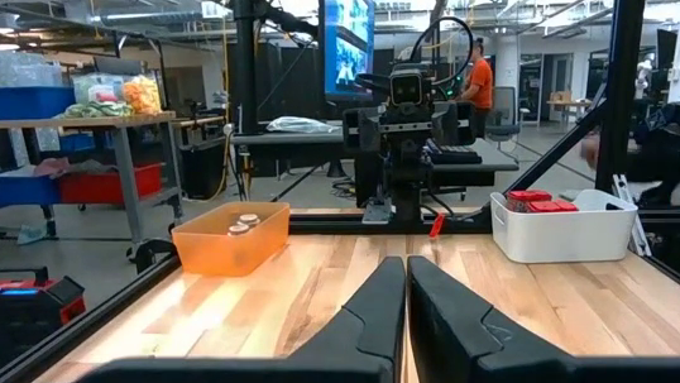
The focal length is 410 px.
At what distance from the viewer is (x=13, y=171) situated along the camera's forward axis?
3.397 metres

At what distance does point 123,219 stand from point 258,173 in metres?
3.583

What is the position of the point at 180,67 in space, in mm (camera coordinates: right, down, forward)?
(-1914, -1488, 5088)

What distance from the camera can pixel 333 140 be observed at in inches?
45.46

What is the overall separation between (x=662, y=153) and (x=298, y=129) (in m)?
0.922

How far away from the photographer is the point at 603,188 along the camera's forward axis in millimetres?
708

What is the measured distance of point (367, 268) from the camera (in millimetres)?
629

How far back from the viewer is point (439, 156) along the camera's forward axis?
3.669 ft

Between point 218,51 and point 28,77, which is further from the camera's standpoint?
point 218,51

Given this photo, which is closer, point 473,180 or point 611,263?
point 611,263

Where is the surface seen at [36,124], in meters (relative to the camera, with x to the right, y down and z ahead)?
(-2.008, -0.442, 2.844)

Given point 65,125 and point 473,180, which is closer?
point 473,180

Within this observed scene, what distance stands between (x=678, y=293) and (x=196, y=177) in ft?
14.098

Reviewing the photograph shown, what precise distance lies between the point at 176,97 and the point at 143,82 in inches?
72.14

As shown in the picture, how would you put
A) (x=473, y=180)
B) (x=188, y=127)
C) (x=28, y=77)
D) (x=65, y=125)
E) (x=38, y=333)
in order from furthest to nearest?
(x=188, y=127) > (x=28, y=77) > (x=65, y=125) > (x=38, y=333) > (x=473, y=180)

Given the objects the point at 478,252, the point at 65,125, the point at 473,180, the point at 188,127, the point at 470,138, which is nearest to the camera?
the point at 470,138

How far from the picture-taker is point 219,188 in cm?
459.9

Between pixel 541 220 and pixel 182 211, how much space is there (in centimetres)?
377.8

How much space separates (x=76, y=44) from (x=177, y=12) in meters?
1.176

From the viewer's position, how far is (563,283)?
0.536 meters

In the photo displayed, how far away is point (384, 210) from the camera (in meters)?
0.837

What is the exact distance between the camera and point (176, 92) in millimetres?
5014

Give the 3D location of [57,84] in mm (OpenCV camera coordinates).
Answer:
(-2044, -778, 3112)
